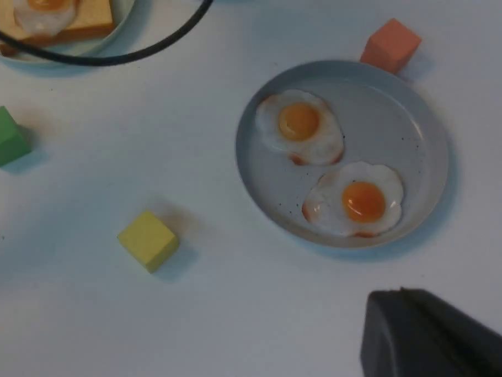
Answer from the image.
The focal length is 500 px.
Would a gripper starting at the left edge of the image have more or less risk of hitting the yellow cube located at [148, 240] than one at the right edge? More.
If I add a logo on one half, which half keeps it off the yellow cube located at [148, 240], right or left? Right.
